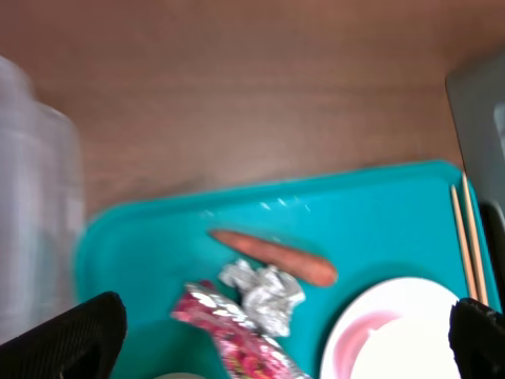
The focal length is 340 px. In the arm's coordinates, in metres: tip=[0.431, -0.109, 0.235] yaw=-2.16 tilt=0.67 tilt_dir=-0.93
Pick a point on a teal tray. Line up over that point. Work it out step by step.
Teal tray: pixel (368, 217)
Where the gripper would land: (221, 268)
Gap right in the image ≈ 0.153 m
Gap up in the image ≈ 0.054 m
Image right, in the arm's axes = (cos(yaw), sin(yaw)) = (cos(-2.16), sin(-2.16)) = (-0.556, -0.831)
Image up, in the arm's axes = (-sin(yaw), cos(yaw)) = (0.831, -0.556)
Move = gap right × image right + gap up × image up = 0.153 × (-0.556, -0.831) + 0.054 × (0.831, -0.556) = (-0.040, -0.157) m
New position = tip + move = (0.431, -0.109) + (-0.040, -0.157) = (0.391, -0.266) m
Length of the move = √((-0.040)² + (-0.157)²) = 0.162 m
Already lined up (within 0.02 m)? 0.162 ≥ 0.02, so no
